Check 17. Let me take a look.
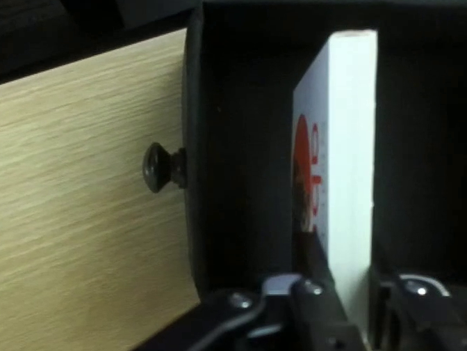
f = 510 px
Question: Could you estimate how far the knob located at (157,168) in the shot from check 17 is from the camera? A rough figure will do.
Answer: Estimated at 234 mm.

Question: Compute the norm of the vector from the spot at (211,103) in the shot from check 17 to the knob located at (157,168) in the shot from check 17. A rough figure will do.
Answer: Best guess: 57 mm.

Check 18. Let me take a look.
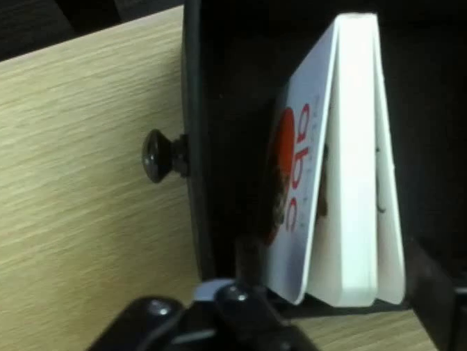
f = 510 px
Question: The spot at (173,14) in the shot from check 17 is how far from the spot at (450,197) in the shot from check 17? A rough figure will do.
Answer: approx 870 mm

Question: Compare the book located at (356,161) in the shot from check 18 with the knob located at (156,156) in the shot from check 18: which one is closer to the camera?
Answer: The book is closer to the camera.

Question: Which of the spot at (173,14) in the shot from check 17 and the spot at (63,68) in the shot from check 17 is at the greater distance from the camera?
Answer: I think the spot at (173,14) in the shot from check 17.

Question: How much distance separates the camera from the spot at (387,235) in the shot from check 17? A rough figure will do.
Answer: Roughly 279 mm from the viewpoint.

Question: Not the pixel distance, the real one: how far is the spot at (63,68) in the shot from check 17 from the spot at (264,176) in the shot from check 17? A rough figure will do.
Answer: ~122 mm

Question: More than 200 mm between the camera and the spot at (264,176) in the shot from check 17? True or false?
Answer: true

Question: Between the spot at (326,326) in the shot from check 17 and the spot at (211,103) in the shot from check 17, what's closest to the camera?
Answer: Closer: the spot at (326,326) in the shot from check 17

